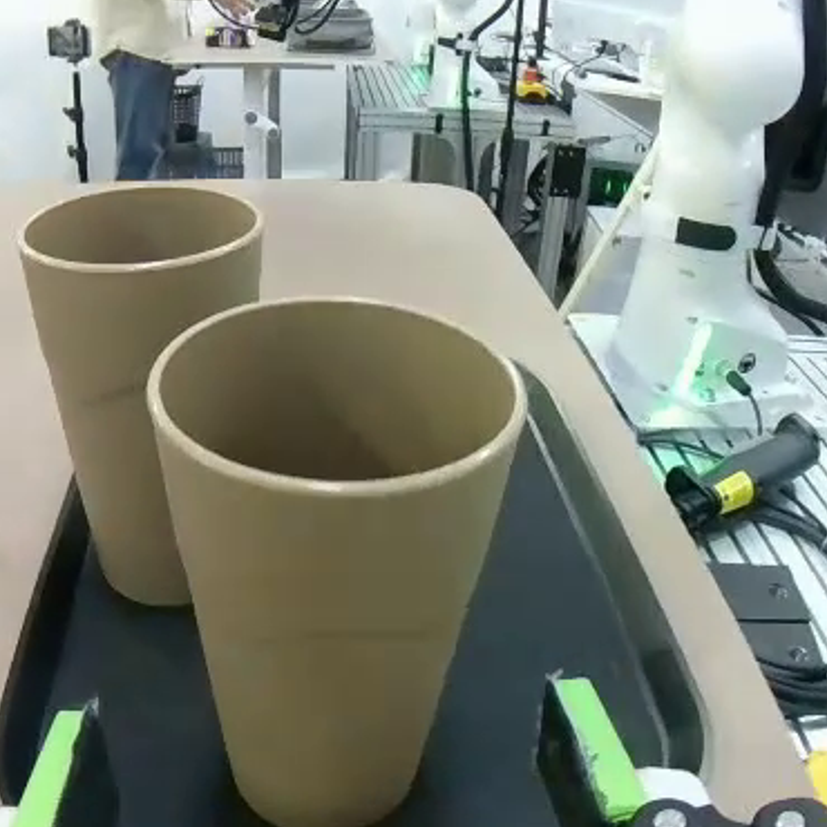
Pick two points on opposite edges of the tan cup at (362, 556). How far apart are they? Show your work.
Actual span ≈ 7.1 cm
Opposite edges: (194, 591), (492, 530)
Span in pixels = √((492 - 194)² + (591 - 530)²) = 304 px
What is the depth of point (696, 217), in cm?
66.9
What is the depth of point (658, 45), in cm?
193.1
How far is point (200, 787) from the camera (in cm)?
26.2
